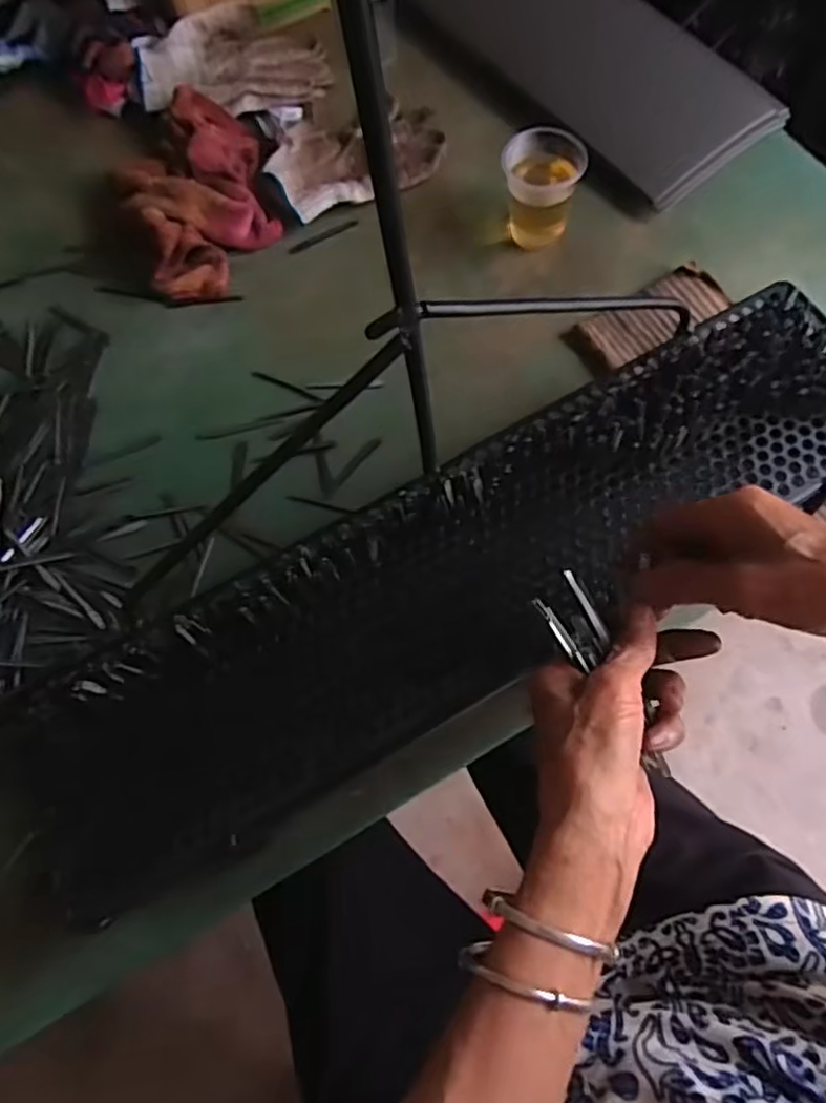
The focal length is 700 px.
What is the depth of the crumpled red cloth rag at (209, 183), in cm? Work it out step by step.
Edge pixels: (163, 116), (229, 289)
Physical size ≈ 16.5 cm
Size in the image = sqrt((229 - 163)^2 + (289 - 116)^2) = 185 px
Depth = focal length * physical size / size in the image = 700 * 16.5 / 185 = 62.4 cm
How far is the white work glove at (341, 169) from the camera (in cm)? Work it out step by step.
Edge pixels: (266, 177), (435, 118)
Physical size ≈ 16.7 cm
Size in the image = sqrt((435 - 266)^2 + (177 - 118)^2) = 179 px
Depth = focal length * physical size / size in the image = 700 * 16.7 / 179 = 65.3 cm
